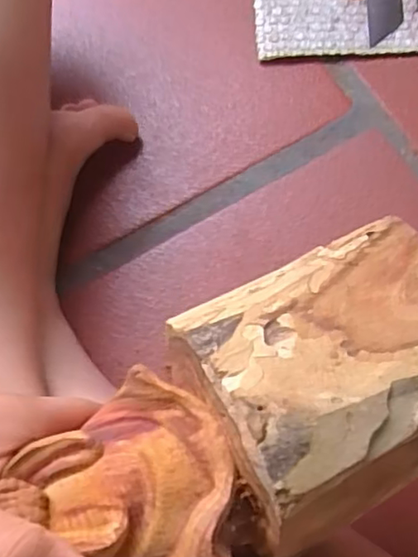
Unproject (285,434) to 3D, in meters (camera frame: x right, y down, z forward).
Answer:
(0.023, 0.047, 0.187)

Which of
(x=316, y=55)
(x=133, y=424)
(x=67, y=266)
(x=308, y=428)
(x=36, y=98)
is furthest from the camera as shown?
(x=316, y=55)

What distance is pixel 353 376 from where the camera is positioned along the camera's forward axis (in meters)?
0.20

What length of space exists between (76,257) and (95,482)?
244 millimetres

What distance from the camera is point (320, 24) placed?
47.4 centimetres

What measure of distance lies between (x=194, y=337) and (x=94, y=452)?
0.162 feet

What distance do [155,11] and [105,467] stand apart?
0.40 metres

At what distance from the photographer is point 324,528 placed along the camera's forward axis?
0.727 feet

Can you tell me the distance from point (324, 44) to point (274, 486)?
1.260 ft

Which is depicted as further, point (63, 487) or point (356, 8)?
point (356, 8)

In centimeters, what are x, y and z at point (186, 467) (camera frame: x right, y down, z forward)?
(-0.7, 6.1, 20.0)

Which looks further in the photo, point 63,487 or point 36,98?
point 36,98

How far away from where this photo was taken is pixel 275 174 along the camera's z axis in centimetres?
44.0

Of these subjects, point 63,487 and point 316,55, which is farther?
point 316,55

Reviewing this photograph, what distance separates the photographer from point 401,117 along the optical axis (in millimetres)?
444

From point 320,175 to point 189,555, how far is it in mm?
303

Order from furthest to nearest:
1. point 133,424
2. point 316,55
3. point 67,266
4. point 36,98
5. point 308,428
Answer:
1. point 316,55
2. point 67,266
3. point 36,98
4. point 133,424
5. point 308,428

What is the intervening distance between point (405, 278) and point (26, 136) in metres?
0.22

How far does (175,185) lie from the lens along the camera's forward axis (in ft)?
1.44

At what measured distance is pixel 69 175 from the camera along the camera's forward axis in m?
0.41

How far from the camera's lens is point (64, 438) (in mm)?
207

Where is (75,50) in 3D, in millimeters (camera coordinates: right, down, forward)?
(-107, -183, 489)

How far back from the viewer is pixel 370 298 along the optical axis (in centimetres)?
22.6
